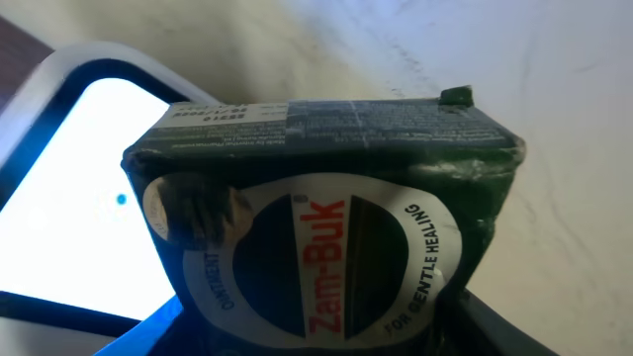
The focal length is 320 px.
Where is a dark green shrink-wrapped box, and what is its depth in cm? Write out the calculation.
Location: (321, 203)
Endpoints: (153, 237), (494, 217)
Size in the image = √((494 - 153)² + (237 - 217)²) = 342 px
True size ≈ 6.1 cm
Distance from the camera = focal length × true size / size in the image = 320 × 6.1 / 342 = 5.7 cm
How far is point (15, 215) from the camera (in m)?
0.094
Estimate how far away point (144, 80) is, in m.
0.119
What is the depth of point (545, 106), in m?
0.168
